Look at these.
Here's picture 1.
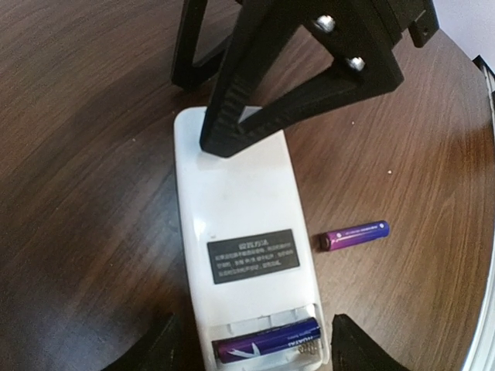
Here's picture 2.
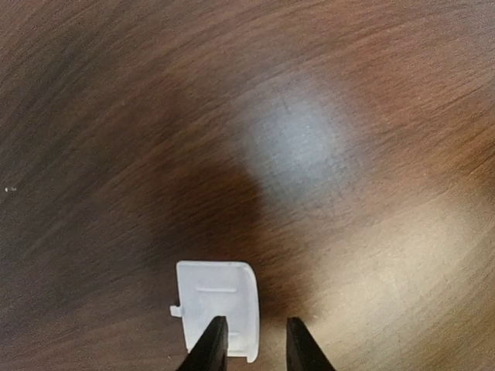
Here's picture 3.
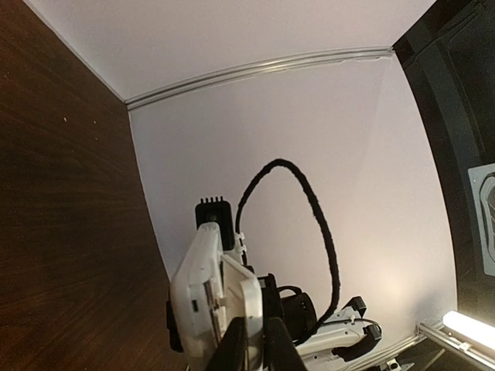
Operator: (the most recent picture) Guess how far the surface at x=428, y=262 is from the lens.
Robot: Approx. 29.9 inches
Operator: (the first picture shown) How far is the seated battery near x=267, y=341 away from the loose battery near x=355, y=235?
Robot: Approx. 2.8 inches
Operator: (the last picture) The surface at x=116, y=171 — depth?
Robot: Approx. 19.7 inches
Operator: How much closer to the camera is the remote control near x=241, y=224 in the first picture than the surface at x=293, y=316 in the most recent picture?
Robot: 6.4 inches
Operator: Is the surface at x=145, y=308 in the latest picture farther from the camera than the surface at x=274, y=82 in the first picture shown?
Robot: Yes
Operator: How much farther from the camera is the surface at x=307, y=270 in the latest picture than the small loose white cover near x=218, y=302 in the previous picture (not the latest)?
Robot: 24.5 inches
